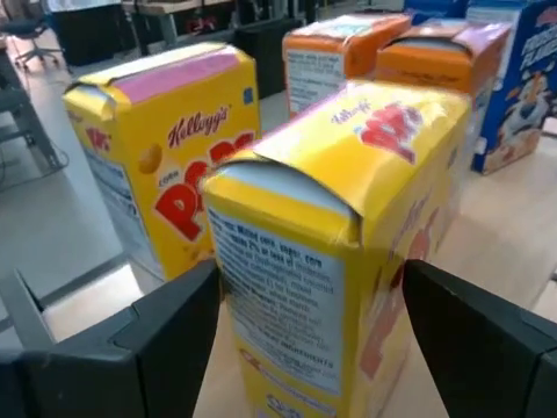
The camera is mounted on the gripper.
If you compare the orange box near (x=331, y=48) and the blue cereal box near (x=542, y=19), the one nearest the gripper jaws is the orange box.
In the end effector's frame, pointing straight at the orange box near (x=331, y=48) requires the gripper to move up.
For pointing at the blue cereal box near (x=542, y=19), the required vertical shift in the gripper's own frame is up.
